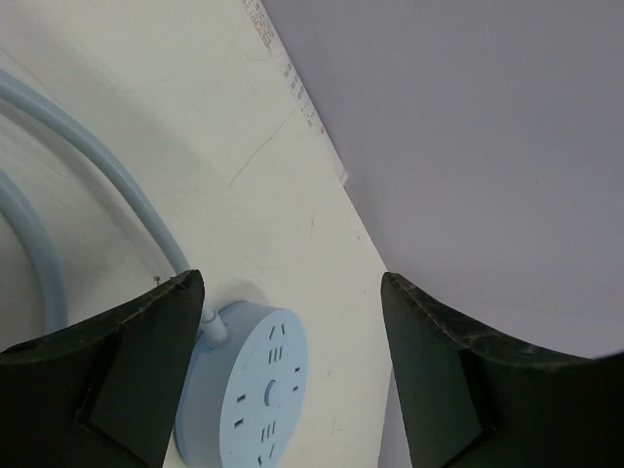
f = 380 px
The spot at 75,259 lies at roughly 14.3 centimeters from the camera.
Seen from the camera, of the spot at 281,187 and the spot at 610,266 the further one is the spot at 610,266.
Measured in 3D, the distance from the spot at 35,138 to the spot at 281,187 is 17.1 centimeters.
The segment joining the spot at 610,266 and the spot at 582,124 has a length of 28.4 centimeters.
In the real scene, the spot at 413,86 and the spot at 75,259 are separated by 26.7 centimeters, point to point.
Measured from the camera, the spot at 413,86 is 30.1 centimeters away.
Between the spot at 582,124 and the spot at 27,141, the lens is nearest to the spot at 27,141.
